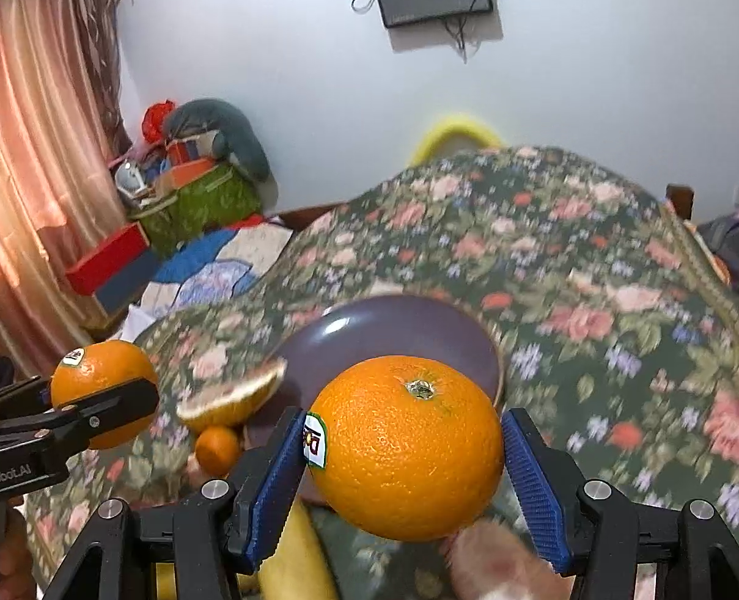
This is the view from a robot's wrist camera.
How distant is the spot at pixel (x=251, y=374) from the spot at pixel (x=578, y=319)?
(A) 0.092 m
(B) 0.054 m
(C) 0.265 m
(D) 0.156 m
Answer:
C
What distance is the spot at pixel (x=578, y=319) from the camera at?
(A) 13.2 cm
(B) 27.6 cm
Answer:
B
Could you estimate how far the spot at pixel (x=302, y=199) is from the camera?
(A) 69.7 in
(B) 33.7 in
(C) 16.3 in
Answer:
A
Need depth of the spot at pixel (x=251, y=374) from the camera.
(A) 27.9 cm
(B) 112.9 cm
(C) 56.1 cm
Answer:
A
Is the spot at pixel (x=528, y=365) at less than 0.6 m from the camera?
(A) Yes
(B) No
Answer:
A
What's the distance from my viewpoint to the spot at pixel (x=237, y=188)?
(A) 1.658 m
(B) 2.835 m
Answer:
A
